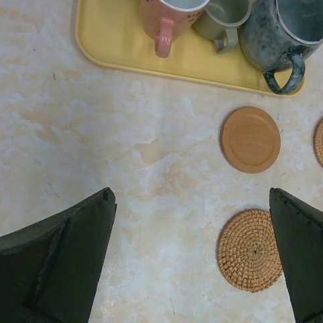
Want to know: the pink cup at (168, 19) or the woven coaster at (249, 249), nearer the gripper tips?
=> the pink cup
